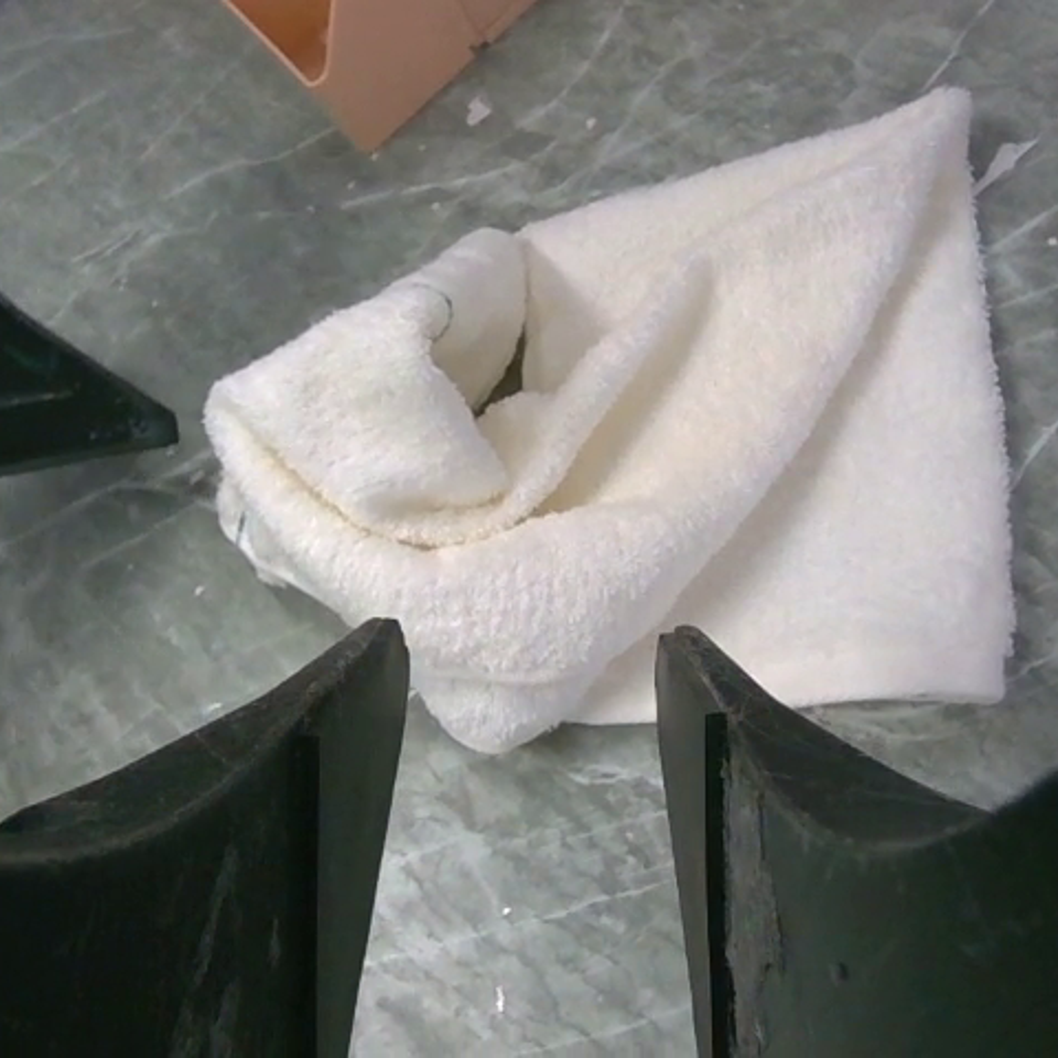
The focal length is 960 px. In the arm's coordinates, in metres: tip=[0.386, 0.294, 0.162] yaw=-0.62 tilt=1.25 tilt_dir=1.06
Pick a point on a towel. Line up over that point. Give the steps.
Towel: at (732, 474)
Where the gripper would land: (712, 762)
Offset right in the image ≈ 0.015 m
Offset up in the image ≈ 0.083 m
Image right, in the arm's axes = (cos(yaw), sin(yaw)) = (cos(-0.62), sin(-0.62)) = (0.814, -0.581)
Image up, in the arm's axes = (-sin(yaw), cos(yaw)) = (0.581, 0.814)
Move = offset right × image right + offset up × image up = 0.015 × (0.814, -0.581) + 0.083 × (0.581, 0.814) = (0.060, 0.059) m
New position = tip + move = (0.386, 0.294) + (0.060, 0.059) = (0.446, 0.353) m
Length of the move = √(0.060² + 0.059²) = 0.084 m
Lined up before moving (within 0.02 m)? 0.084 ≥ 0.02, so no
